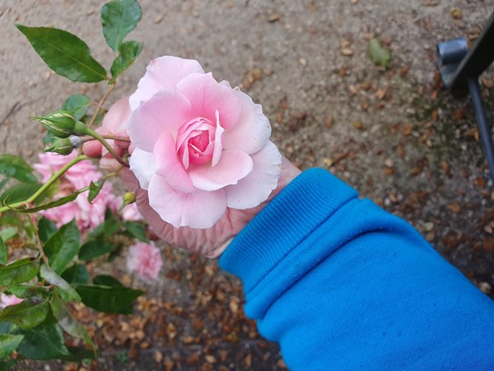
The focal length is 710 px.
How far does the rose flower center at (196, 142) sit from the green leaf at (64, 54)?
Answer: ~12.0 centimeters
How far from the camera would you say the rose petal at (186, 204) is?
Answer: ~35.2 centimeters
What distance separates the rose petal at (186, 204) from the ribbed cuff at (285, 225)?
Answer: ~14.5 centimeters
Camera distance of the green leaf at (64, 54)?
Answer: ~41.7 centimeters
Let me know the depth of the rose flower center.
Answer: ~35.0 centimeters
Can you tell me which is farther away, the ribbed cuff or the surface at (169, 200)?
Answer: the ribbed cuff
